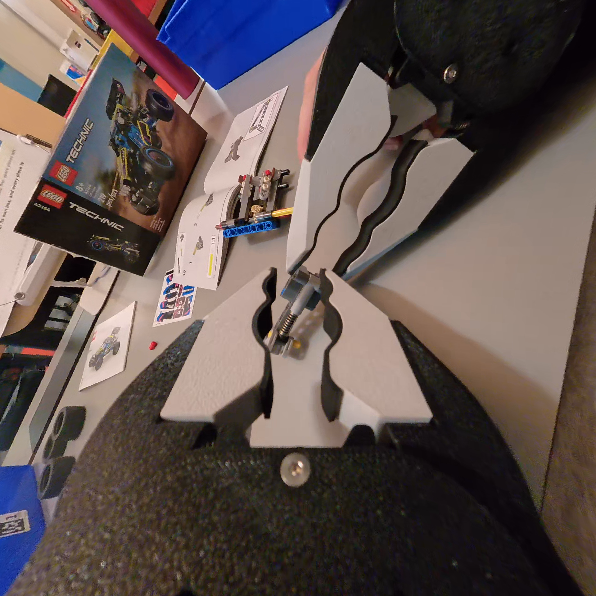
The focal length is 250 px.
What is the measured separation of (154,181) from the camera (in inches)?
14.39

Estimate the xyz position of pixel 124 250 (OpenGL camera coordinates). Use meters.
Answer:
(-0.248, 0.069, -0.357)

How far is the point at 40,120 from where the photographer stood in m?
0.367

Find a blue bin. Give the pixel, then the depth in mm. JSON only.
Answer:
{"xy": [245, 35], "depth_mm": 349}

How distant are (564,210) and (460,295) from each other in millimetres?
58

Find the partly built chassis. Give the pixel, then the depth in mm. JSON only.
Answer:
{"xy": [258, 200], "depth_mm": 249}

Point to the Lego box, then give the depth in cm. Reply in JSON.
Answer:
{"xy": [109, 167], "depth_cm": 32.5}

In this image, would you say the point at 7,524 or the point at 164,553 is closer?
the point at 164,553

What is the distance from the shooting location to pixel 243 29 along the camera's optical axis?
0.341m

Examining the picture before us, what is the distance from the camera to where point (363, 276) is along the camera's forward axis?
16.7 centimetres

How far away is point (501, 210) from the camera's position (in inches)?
5.17

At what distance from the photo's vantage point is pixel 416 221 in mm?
136

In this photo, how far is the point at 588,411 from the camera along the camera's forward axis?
9.4 cm

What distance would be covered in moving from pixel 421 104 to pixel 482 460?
15.0 centimetres

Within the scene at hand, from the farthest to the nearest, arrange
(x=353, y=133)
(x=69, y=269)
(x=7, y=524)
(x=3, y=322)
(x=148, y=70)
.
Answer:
(x=148, y=70)
(x=69, y=269)
(x=3, y=322)
(x=7, y=524)
(x=353, y=133)

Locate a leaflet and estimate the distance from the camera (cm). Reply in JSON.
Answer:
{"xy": [106, 347], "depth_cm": 37.8}

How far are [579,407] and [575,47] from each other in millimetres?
185

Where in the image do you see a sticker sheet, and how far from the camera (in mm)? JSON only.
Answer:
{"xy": [176, 298], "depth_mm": 308}

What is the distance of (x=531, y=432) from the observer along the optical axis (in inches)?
3.94

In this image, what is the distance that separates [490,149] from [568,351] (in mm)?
96

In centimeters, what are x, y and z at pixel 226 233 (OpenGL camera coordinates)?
(-6.9, 6.2, -23.9)

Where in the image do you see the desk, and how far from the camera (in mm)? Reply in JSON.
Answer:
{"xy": [452, 306], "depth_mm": 131}

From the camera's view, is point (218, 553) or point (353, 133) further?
point (353, 133)
